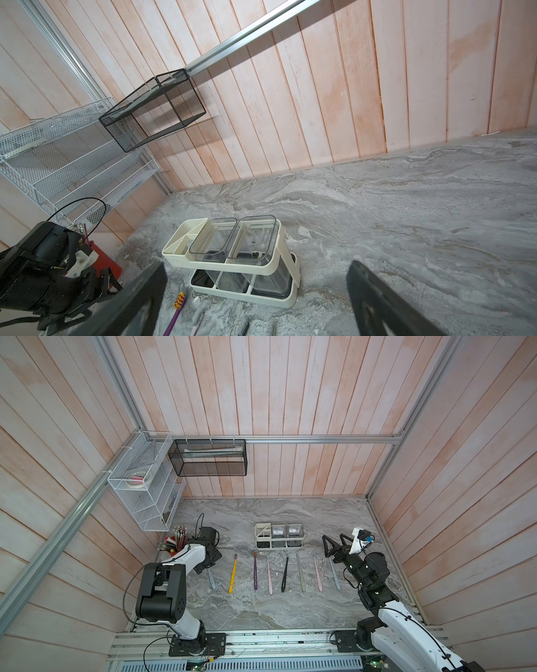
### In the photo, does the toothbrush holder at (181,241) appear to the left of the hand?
Yes.

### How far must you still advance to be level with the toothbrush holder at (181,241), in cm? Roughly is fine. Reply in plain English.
The toothbrush holder at (181,241) lies ahead of the gripper tips, along the gripper axis, by 21 centimeters.

